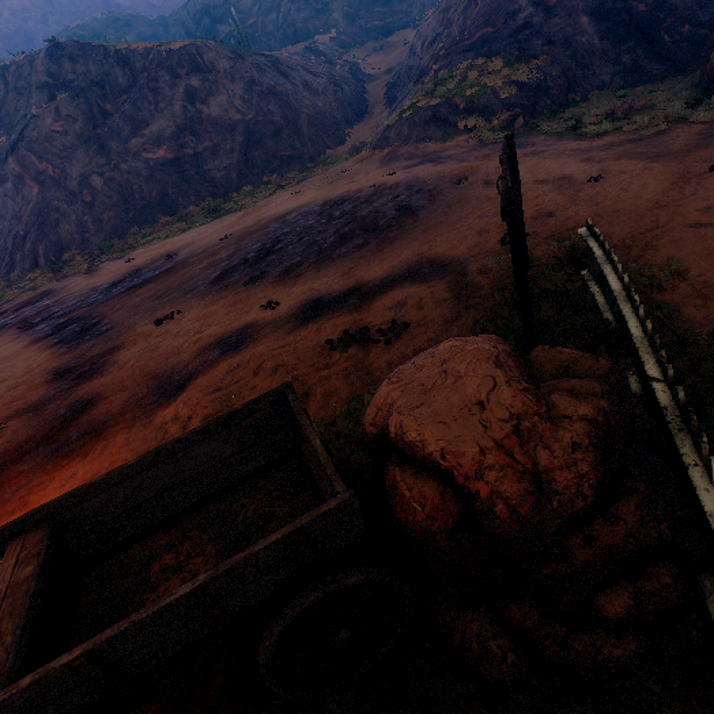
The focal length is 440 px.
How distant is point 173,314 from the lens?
11916 mm

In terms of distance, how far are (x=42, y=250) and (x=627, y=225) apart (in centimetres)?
3003

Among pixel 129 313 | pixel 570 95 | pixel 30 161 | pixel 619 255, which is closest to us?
pixel 619 255

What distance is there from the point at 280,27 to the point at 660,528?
6456 cm

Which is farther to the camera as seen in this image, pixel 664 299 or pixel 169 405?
pixel 169 405

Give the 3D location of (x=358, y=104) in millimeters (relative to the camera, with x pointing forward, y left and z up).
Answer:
(34283, -104, 20529)

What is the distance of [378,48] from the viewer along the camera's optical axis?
4455 centimetres

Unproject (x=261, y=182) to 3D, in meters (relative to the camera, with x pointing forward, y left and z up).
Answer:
(26.93, 6.01, 11.04)

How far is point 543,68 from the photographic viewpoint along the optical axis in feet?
64.8

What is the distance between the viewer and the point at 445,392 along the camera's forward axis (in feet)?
10.3

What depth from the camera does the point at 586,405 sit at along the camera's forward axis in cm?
297

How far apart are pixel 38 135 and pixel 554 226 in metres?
34.7

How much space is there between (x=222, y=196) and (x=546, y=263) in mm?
23661

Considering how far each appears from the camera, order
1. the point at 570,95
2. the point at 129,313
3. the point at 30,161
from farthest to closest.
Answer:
the point at 30,161 → the point at 570,95 → the point at 129,313

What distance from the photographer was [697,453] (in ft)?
10.4

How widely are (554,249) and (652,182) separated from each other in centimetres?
351

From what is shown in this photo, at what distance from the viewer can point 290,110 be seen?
2986 cm

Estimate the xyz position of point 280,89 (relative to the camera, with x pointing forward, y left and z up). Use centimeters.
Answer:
(3087, 557, 1963)

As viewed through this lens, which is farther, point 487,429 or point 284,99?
point 284,99

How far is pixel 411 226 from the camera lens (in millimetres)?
12077

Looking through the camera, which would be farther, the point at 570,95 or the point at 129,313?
the point at 570,95

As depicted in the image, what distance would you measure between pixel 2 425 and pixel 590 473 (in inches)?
444

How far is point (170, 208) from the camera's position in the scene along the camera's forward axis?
2656cm
